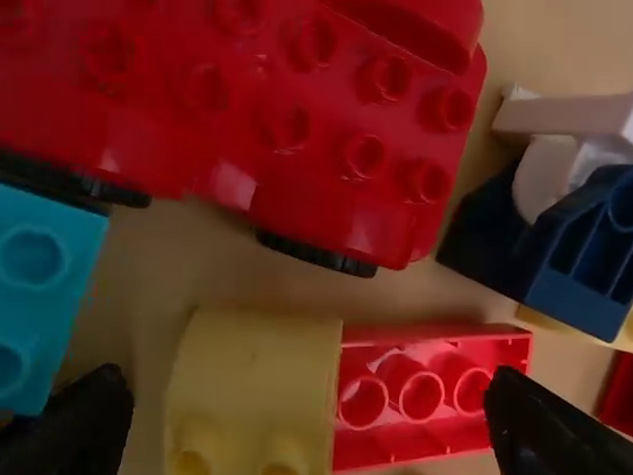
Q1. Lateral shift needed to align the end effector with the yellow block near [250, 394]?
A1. 0.010 meters left, roughly.

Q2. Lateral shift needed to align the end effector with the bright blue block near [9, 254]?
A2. 0.044 meters left, roughly.

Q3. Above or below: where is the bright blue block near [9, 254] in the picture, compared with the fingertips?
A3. The bright blue block near [9, 254] appears above the fingertips in the picture.

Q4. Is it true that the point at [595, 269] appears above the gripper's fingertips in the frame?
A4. Yes.

